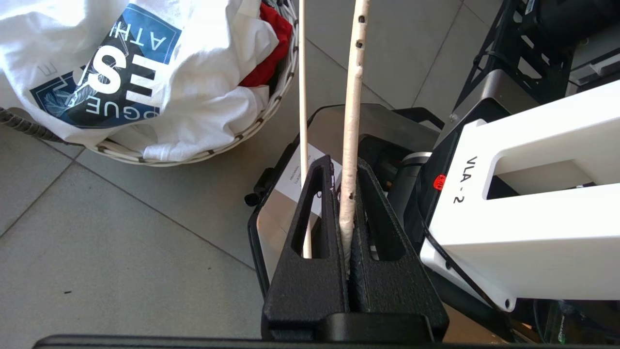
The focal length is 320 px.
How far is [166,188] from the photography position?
26.65 inches

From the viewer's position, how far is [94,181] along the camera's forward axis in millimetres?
629

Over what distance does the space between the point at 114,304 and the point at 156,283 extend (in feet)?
0.260

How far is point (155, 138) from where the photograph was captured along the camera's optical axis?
0.369 m

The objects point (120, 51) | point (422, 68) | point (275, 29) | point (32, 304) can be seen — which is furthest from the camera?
point (422, 68)

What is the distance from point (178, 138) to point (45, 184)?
419 millimetres

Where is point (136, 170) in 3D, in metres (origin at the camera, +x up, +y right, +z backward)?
(0.017, -0.368, -0.664)

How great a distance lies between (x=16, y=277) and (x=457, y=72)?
128.8 centimetres

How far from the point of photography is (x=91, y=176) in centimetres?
62.8

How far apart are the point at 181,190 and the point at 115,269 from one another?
0.198 m

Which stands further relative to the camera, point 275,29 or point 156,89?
point 275,29

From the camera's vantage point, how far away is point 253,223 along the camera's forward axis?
50.6cm

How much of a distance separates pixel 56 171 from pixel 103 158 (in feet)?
0.272

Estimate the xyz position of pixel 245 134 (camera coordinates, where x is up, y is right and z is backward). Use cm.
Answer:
(6.0, -8.6, -41.8)

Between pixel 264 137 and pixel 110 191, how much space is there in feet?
1.157

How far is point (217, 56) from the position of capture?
1.114ft

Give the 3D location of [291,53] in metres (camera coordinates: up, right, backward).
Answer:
(0.185, -0.027, -0.464)

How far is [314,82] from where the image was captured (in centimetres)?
87.7

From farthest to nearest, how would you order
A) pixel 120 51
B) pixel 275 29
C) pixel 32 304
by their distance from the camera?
pixel 32 304 → pixel 275 29 → pixel 120 51

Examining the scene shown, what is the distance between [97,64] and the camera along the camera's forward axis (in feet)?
1.023

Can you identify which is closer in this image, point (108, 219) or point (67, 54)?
point (67, 54)

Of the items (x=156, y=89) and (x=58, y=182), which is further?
(x=58, y=182)

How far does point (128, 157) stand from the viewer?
1.199 ft
